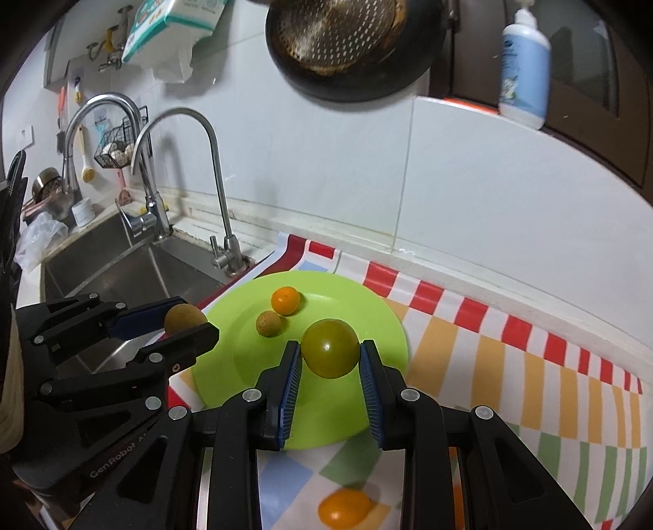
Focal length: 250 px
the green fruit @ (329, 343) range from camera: 10.5 cm.
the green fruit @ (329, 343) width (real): 2.6 cm.
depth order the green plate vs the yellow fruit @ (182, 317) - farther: The green plate.
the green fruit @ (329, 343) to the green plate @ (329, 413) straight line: 12.0 cm.
